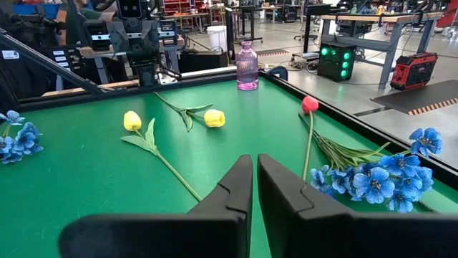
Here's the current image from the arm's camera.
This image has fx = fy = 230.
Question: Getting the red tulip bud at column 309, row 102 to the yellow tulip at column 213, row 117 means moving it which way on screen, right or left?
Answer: left

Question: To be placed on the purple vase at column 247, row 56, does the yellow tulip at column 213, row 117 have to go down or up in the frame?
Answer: up

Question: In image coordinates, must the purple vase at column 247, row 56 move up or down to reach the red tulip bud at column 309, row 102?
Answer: down

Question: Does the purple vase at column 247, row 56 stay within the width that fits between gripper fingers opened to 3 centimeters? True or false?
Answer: False

